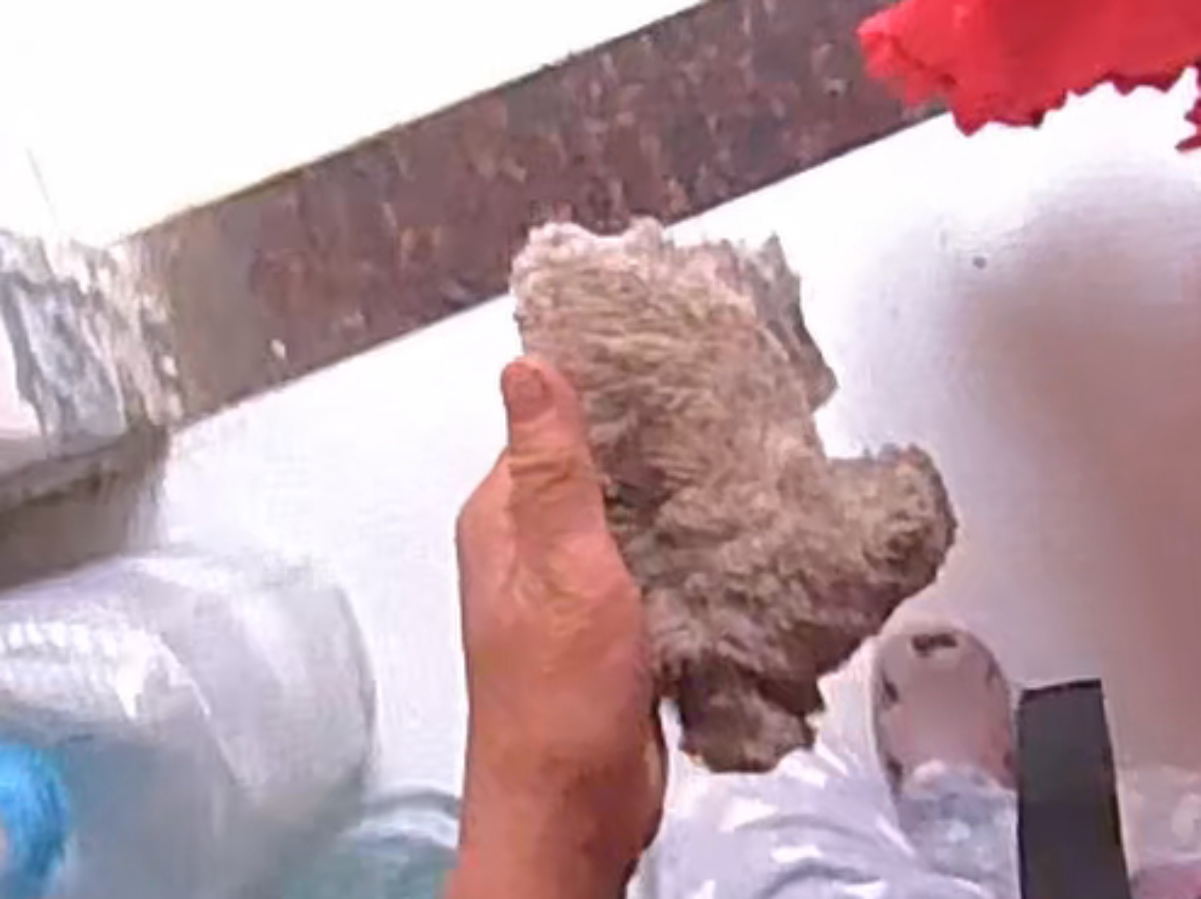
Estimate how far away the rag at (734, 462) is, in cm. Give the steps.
Opposite edges: (546, 222), (768, 769)
Real span ~ 16.1 cm
Span in the image = sqrt((768 - 546)**2 + (769 - 222)**2) = 590 px
Focal length ~ 1710 px
Depth = focal length * real span / span in the image = 1710 * 16.1 / 590 = 46.7 cm
